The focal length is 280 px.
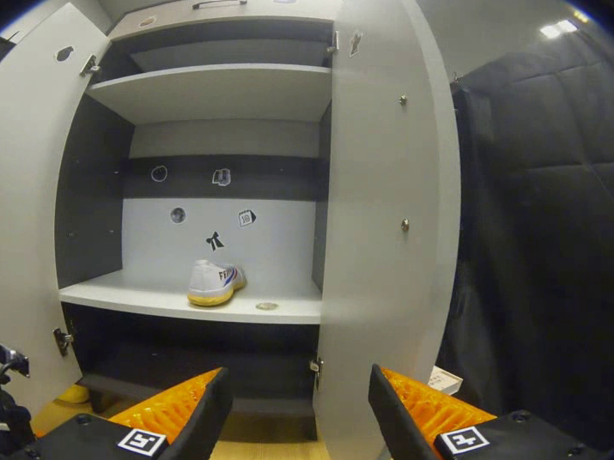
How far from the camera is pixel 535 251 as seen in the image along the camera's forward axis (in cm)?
58.7

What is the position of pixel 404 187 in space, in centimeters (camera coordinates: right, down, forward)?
(6.3, -3.2, 17.0)

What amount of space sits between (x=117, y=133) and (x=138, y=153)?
0.296 ft

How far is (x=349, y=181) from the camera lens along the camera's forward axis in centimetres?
29.0

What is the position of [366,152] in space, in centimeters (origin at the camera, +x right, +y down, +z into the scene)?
(5.4, -8.2, 24.0)

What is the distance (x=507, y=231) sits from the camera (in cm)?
70.5

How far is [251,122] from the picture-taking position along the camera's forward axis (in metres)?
0.603

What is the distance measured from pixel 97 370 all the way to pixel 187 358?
0.207 meters

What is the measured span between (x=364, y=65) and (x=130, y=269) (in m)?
0.668

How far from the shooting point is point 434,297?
0.129 metres

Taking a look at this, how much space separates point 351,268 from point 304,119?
1.595 feet

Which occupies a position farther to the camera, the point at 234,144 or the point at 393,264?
the point at 234,144

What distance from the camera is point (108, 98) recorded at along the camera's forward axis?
0.380 meters

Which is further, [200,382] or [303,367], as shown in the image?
[303,367]

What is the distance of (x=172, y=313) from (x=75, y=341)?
0.244 metres

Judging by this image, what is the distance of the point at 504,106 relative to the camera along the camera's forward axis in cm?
66.6

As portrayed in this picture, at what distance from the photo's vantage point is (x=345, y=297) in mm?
273

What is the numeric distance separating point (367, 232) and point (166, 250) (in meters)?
0.526

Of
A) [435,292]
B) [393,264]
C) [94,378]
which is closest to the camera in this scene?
[435,292]

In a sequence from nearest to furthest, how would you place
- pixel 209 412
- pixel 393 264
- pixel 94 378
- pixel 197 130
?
pixel 209 412 < pixel 393 264 < pixel 94 378 < pixel 197 130

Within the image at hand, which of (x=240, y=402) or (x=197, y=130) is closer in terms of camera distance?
(x=240, y=402)

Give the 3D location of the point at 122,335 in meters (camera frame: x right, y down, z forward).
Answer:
(-0.448, 0.277, 0.502)

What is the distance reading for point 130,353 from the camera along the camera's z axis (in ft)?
1.459
